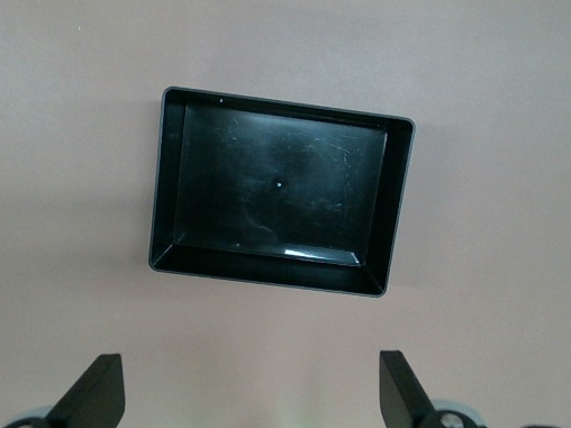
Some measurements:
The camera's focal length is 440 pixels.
Prompt: What is the depth value of the spot at (370, 272), in millimetres? Use a full sentence.
Response: The camera is separated from the spot at (370, 272) by 651 millimetres.

Prompt: How much distance separates the camera from the empty black box at (175, 178), in millimetres? Use a full sentence.
Response: The camera sees the empty black box at (175, 178) at a depth of 633 millimetres.

Prompt: Let me know the depth of the spot at (193, 75). Report lengths in millimetres. Use a full sentence.
Response: The z-distance from the camera to the spot at (193, 75) is 629 millimetres.

